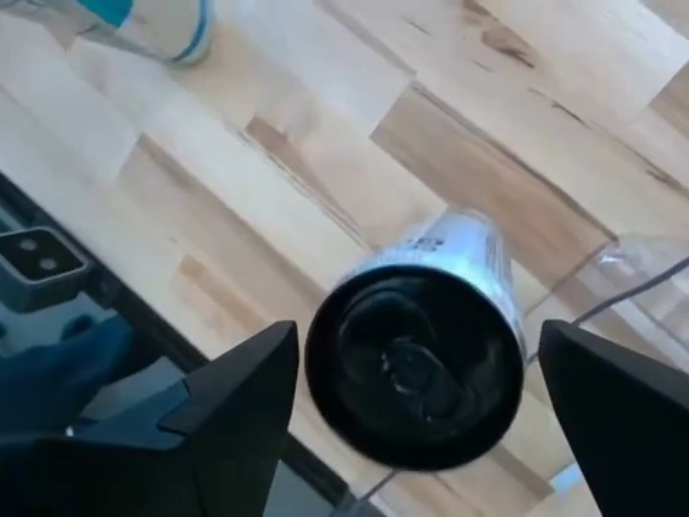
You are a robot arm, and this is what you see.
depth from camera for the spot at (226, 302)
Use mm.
311

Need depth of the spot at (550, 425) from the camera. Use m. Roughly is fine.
0.26

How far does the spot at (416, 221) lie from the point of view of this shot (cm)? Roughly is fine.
26

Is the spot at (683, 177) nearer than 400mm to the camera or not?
Yes.

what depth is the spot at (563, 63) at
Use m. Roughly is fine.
0.22

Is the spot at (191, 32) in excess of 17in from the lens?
No.

